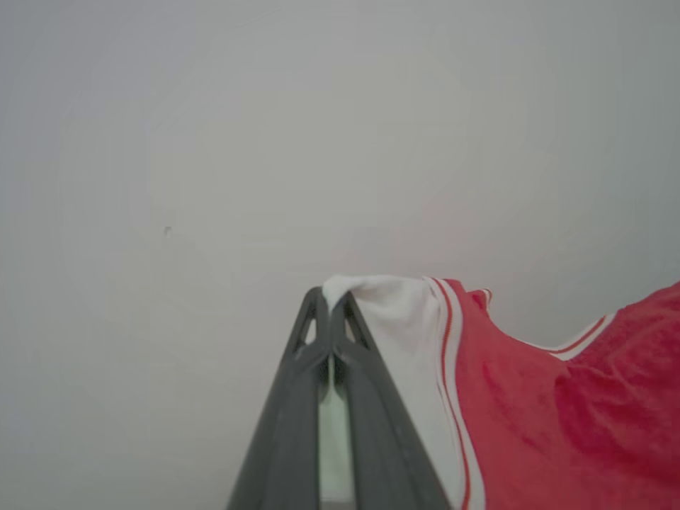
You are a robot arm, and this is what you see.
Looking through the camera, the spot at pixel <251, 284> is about 37 centimeters away.
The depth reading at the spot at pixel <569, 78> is 34 centimeters.
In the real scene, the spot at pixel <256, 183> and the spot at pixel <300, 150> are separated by 6 centimeters, point to point.
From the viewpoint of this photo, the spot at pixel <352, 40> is 35 centimeters away.
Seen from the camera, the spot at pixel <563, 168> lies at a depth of 36 centimeters.
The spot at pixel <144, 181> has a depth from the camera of 33 centimeters.
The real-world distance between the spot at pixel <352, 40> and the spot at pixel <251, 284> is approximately 28 centimeters.
